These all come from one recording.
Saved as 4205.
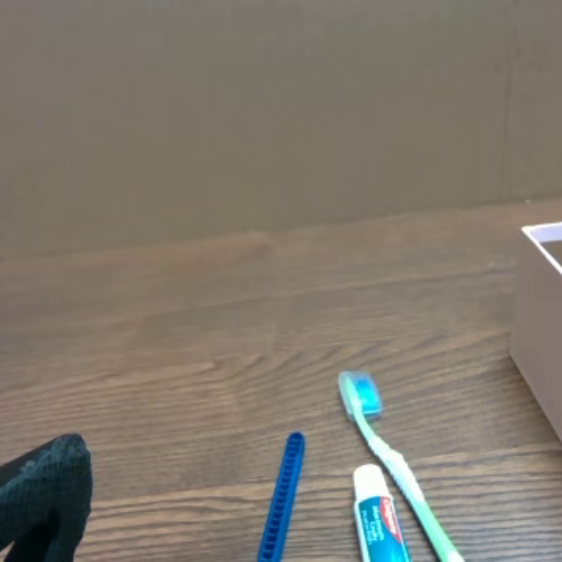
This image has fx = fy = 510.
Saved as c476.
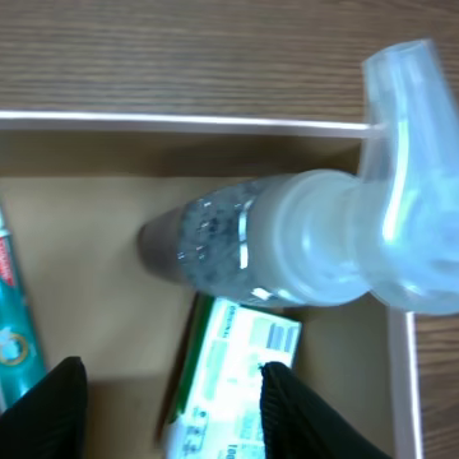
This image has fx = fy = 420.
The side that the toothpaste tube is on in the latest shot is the left.
